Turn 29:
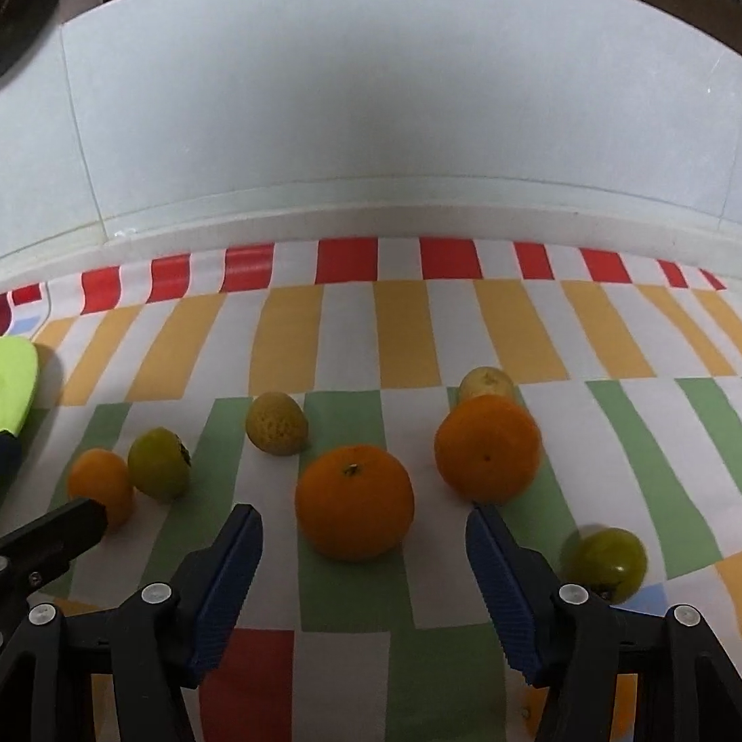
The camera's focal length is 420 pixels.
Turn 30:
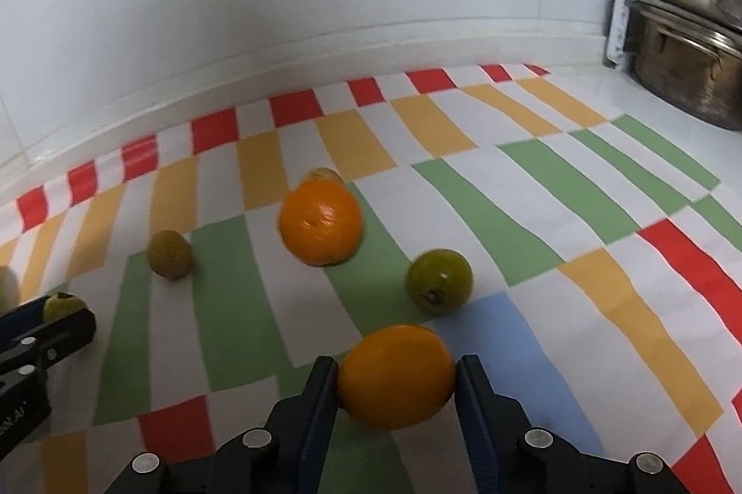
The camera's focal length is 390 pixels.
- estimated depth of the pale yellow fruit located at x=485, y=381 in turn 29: 16.9 centimeters
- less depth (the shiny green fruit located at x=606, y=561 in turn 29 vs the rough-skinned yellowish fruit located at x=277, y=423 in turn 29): The shiny green fruit
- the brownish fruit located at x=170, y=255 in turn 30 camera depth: 17.3 centimeters
